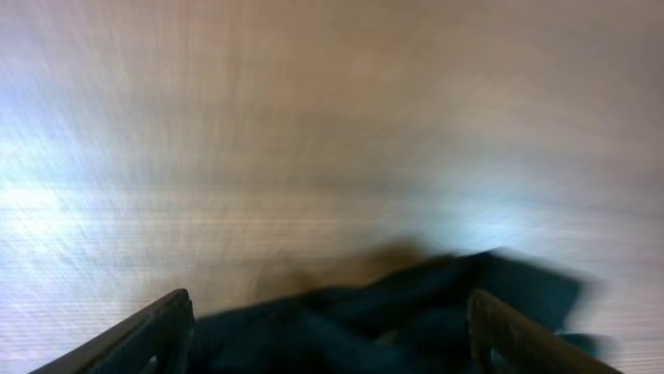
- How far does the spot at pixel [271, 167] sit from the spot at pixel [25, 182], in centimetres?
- About 11.7 cm
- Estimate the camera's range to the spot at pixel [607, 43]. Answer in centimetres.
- About 28.9 cm
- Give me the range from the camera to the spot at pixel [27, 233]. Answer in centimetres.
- About 15.8 cm
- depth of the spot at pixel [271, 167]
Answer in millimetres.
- About 194 mm
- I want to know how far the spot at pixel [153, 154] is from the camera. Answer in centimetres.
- About 17.6 cm
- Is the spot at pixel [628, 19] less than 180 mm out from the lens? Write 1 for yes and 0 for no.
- 0
